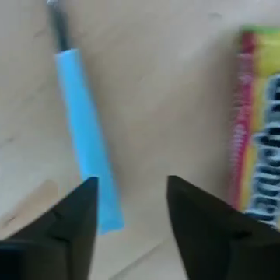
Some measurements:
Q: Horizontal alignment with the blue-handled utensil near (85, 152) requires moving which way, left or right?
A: left
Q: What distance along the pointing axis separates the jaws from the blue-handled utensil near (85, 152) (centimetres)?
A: approx. 0.6cm
